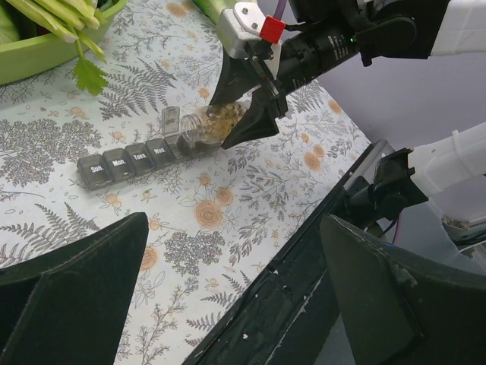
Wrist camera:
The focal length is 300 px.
Question: For alignment with the green tray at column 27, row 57, would you move the gripper left or right?
Answer: left

Question: Ignoring left-right and up-down, how far ahead of the fingers along the approach axis is the green tray, in centimeters? A rough figure will do.
Answer: 24

